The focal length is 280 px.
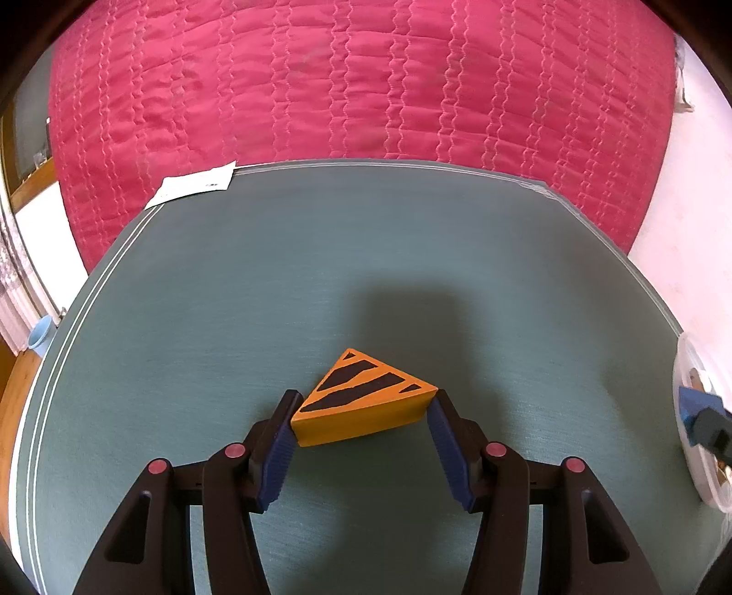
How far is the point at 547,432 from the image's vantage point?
0.464 feet

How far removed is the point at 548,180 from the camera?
0.49 metres

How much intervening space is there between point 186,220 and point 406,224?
27.0cm

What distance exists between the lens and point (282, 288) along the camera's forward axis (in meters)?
0.21

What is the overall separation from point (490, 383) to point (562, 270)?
19.8cm

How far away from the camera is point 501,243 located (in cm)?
28.1

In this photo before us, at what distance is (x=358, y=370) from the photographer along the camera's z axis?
0.12 meters

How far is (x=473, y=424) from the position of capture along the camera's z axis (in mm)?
94

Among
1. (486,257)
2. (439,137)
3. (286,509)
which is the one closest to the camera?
(286,509)

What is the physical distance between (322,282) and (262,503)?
0.17 m

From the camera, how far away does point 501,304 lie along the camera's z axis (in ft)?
0.71

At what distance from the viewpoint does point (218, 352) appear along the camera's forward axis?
0.548 feet

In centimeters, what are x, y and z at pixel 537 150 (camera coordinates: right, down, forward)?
(36.7, -36.6, 44.5)

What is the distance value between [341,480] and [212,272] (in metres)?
0.20

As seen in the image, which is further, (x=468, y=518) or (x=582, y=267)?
(x=582, y=267)

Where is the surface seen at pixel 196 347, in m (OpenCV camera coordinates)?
(-0.118, 0.018, 0.168)

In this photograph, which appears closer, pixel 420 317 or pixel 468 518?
pixel 468 518

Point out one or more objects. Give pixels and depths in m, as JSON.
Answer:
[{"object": "quilted crimson bedspread", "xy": [366, 83], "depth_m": 0.356}, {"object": "white paper slip", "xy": [192, 186], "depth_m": 0.346}, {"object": "green table mat", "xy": [275, 284], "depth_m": 0.213}]
